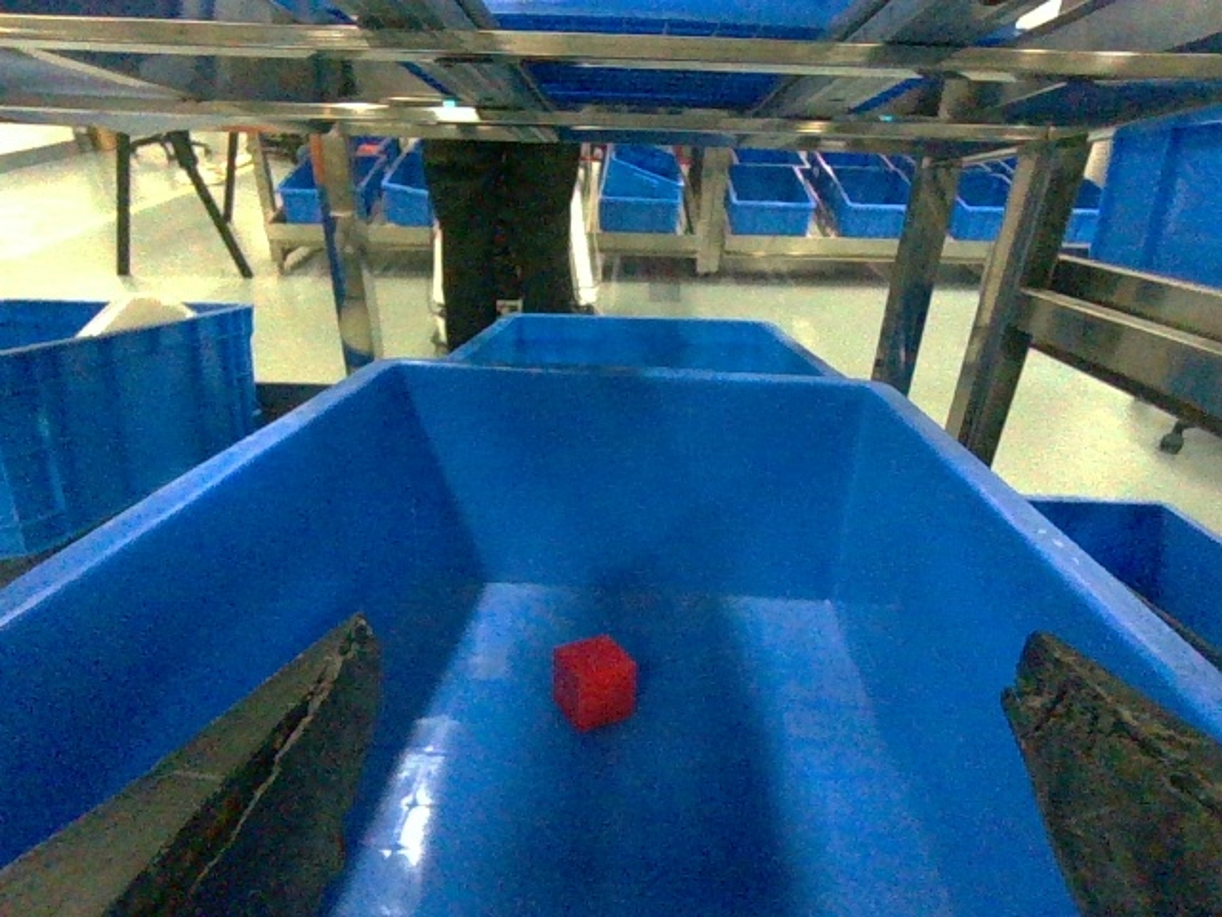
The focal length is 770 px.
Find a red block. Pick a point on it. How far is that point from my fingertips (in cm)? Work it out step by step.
Where the fingertips would meet: at (692, 648), depth ≈ 10.1 cm
Red block: at (592, 669), depth ≈ 42.9 cm
Ahead = object depth - fingertip depth = 42.9 - 10.1 = 32.8 cm
Right of the fingertips ≈ -2.7 cm
Down from the fingertips ≈ 8.6 cm
Total distance = √(ahead² + right² + down²) = √(32.8² + (-2.7)² + 8.6²) = 34.0 cm
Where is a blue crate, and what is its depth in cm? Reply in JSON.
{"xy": [107, 415], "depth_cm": 68.7}
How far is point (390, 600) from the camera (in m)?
0.512
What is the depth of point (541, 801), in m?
0.388
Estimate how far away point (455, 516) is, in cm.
56.4
